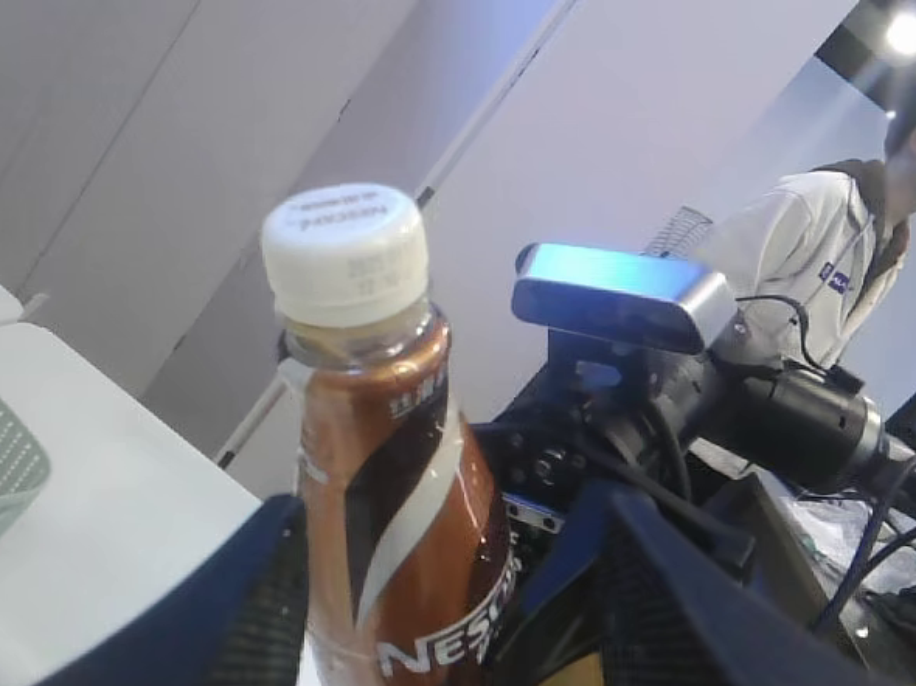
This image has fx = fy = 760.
forward distance from fingertips along the gripper's pointing direction to the coffee at pixel (395, 514) ... 1.2 inches
the coffee at pixel (395, 514) side-to-side offset from the fingertips ... Left: 0.5 inches
